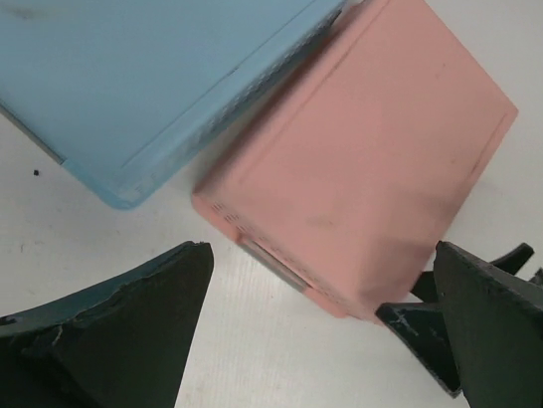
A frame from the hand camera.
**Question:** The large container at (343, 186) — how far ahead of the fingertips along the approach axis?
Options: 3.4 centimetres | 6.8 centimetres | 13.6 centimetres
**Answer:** 13.6 centimetres

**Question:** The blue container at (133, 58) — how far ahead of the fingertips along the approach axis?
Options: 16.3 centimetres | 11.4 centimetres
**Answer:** 16.3 centimetres

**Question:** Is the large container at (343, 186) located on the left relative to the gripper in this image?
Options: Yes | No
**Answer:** No

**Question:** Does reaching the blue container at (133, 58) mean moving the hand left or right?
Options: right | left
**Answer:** left

